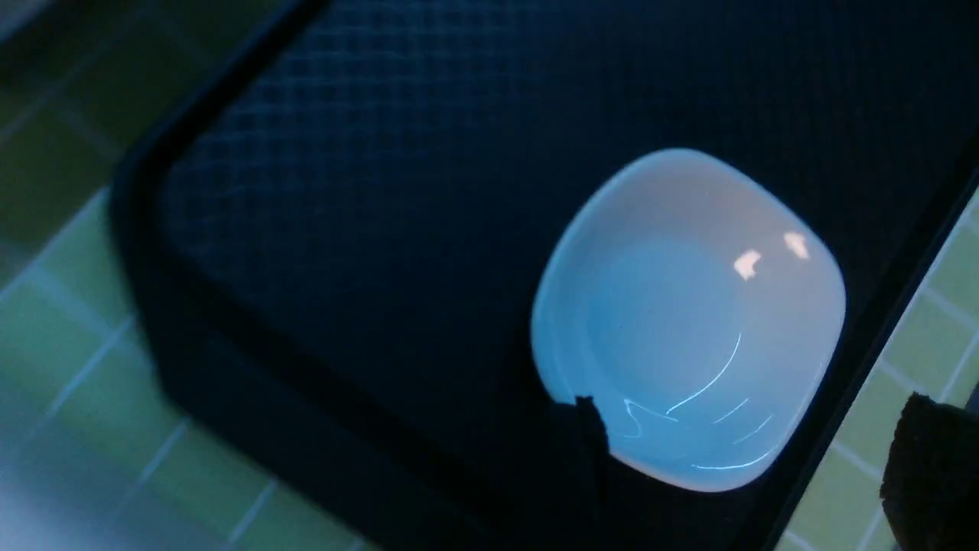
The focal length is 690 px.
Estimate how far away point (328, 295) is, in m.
0.286
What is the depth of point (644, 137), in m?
0.328
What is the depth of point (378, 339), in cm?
28.8
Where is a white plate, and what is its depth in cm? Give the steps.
Location: (691, 299)
Edge pixels: (610, 446), (763, 190)
Apparent span = √((763 − 610)² + (446 − 190)²) = 298 px
Physical span ≈ 13.6 cm
Distance = focal length × physical span / apparent span = 690 × 13.6 / 298 = 31.5 cm
